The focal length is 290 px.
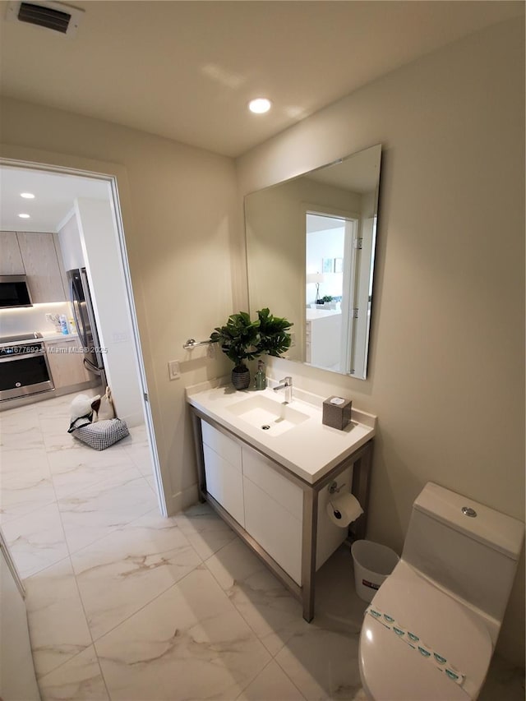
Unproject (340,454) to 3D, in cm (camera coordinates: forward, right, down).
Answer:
(131, 36, 48)

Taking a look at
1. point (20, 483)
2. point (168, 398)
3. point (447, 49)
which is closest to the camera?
point (447, 49)

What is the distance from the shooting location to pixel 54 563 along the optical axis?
1.76 metres

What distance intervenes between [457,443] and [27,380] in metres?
5.07

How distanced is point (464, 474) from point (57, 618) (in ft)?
6.94

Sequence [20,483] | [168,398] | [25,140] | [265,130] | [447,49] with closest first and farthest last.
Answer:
1. [447,49]
2. [25,140]
3. [265,130]
4. [168,398]
5. [20,483]

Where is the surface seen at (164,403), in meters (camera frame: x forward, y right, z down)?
(1.90, -0.65, 0.35)

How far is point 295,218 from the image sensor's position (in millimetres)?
1736

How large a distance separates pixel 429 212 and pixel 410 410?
34.1 inches

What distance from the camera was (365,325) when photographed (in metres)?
1.44

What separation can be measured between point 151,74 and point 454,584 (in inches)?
92.5

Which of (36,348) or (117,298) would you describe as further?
(36,348)

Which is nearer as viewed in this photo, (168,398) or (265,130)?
(265,130)

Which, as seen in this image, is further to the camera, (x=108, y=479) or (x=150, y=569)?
(x=108, y=479)

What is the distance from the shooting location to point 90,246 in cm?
289

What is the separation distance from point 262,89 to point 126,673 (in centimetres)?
261

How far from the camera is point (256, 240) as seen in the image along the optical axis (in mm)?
1992

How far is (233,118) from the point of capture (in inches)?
57.8

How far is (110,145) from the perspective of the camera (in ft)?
4.86

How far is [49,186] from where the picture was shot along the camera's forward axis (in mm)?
2471

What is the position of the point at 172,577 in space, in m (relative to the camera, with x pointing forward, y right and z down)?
(1.64, -0.52, 1.31)

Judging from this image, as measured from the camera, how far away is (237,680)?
3.94 ft

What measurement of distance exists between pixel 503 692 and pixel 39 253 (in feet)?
20.0
